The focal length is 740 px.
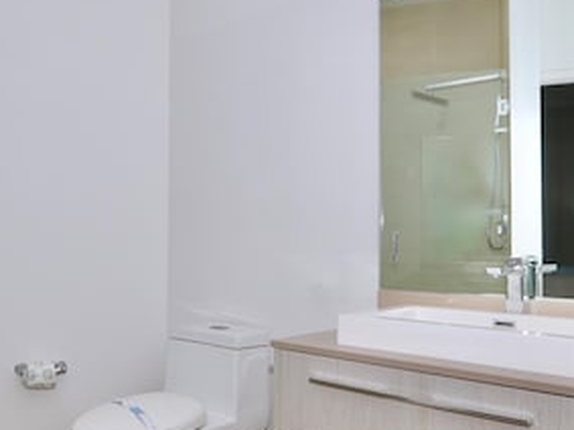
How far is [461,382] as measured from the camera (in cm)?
159

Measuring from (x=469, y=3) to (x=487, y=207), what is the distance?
57cm

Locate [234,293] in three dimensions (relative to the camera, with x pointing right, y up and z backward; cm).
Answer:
(-20, -29, -282)

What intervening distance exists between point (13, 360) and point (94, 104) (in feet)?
3.53

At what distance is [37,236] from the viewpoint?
9.38 ft

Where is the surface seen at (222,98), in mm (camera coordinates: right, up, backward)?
(-258, 456, -2883)

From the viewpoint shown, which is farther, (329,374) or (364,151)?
(364,151)

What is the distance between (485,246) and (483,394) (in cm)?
62

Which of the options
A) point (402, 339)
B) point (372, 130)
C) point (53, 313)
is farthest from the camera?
point (53, 313)

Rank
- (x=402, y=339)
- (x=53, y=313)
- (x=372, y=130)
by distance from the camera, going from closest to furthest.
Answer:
(x=402, y=339) < (x=372, y=130) < (x=53, y=313)

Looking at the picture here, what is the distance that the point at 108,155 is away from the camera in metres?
3.03

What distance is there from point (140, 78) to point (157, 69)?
0.28 ft

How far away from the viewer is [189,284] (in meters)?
3.04

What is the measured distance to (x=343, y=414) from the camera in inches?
70.8

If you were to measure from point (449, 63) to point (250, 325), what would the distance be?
116cm

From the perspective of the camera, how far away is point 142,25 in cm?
313

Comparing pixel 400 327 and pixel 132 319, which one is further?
pixel 132 319

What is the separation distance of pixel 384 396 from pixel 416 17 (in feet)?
3.76

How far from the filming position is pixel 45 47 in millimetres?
2885

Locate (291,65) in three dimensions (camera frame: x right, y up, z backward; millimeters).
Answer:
(9, 521, -2602)

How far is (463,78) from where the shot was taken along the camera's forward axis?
2156 mm

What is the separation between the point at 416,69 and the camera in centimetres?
226
